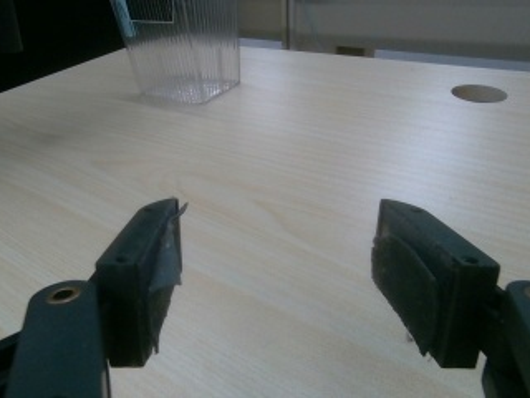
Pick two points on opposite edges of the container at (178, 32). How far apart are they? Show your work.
Physical size ≈ 12.2 cm
Edges: (128, 51), (237, 51)
Size in the image = 237 − 128 = 109 px
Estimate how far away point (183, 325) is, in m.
0.180
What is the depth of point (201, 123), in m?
0.362
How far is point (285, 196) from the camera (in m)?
0.256
